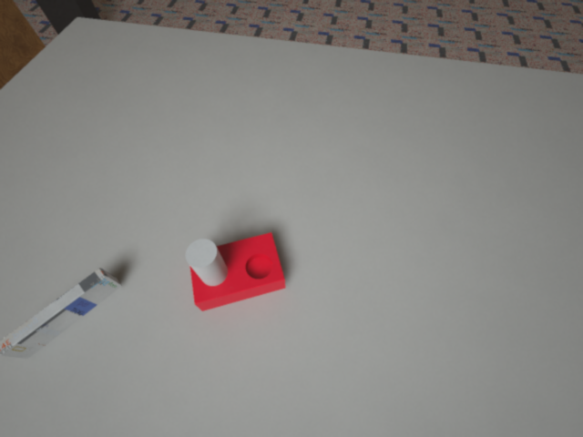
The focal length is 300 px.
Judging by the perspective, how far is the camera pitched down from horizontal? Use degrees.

about 60 deg

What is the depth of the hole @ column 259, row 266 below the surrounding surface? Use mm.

about 9 mm

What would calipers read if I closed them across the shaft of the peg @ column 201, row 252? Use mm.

about 22 mm

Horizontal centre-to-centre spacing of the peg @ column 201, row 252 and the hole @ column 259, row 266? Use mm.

about 37 mm

